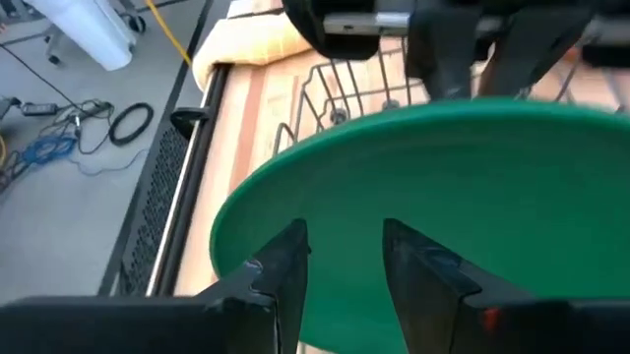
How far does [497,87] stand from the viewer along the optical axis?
0.480 feet

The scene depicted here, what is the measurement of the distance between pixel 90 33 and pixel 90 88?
0.39 meters

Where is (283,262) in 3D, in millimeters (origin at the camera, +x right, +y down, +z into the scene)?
(-8, 19, 73)

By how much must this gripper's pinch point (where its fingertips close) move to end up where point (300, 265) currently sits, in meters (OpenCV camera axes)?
(-0.015, 0.004, -0.024)

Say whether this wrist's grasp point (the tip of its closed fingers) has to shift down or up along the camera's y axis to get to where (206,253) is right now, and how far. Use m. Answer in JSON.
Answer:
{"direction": "down", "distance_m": 0.080}

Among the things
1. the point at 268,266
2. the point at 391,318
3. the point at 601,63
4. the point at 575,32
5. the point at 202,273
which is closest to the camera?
the point at 268,266

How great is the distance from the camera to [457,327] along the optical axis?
60 millimetres

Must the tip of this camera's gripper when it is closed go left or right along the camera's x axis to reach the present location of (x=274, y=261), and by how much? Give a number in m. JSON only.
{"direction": "left", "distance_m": 0.020}

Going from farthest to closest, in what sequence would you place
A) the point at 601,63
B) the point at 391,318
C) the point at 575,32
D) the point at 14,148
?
the point at 14,148 → the point at 391,318 → the point at 601,63 → the point at 575,32

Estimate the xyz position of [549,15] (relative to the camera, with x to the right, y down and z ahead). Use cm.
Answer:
(10.0, -7.1, 13.6)

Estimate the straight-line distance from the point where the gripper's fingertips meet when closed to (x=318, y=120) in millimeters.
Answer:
390

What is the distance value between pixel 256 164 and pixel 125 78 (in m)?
2.25

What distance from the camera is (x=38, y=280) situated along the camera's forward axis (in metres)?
1.51

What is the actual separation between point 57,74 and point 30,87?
0.23m

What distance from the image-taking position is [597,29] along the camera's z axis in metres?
0.15

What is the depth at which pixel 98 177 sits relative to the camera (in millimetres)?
1775

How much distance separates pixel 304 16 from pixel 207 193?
0.36 m

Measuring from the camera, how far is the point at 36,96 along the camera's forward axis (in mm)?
2369

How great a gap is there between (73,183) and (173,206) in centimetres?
178.6

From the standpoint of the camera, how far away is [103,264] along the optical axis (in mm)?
1469

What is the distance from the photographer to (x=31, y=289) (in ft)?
4.90

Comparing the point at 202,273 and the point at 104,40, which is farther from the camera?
the point at 104,40

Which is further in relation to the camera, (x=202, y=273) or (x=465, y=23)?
(x=202, y=273)

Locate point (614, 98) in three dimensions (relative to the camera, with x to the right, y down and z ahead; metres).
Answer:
(0.375, -0.103, 0.398)

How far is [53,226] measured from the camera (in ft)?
5.48

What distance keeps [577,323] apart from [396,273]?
56 millimetres

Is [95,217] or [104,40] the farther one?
[104,40]
